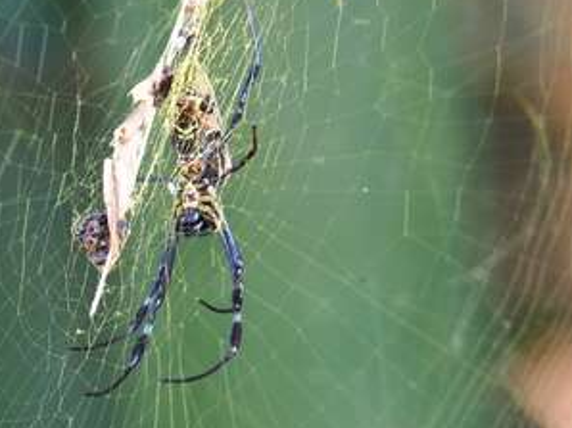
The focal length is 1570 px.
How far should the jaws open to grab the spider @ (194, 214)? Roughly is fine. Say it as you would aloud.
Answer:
thirty-two millimetres
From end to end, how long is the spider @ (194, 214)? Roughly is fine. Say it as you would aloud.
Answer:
ninety-one millimetres
